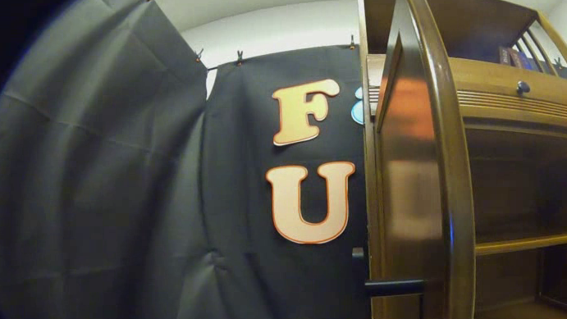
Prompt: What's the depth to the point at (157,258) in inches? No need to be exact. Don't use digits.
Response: Thirty-one inches.

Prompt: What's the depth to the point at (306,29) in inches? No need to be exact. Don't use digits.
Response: Fifty-six inches.

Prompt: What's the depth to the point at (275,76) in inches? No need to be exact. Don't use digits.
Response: Fifty-one inches.

